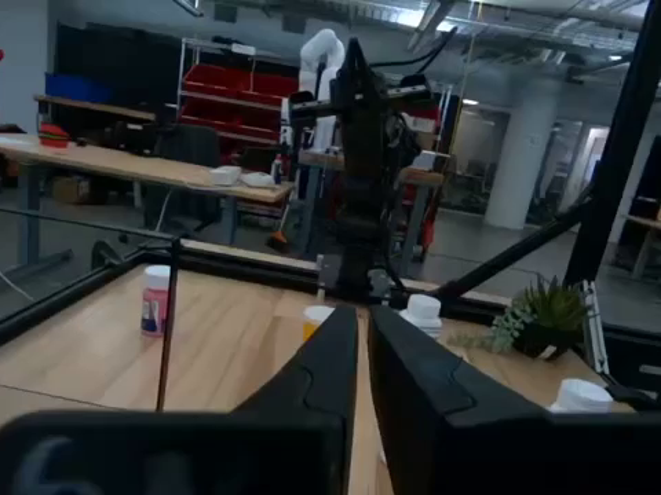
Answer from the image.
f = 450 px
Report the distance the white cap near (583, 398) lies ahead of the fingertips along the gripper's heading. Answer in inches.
8.8 in.

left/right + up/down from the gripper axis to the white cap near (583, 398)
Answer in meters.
0.211 m to the right / 0.196 m down.

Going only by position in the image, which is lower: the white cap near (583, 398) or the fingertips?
The white cap near (583, 398).

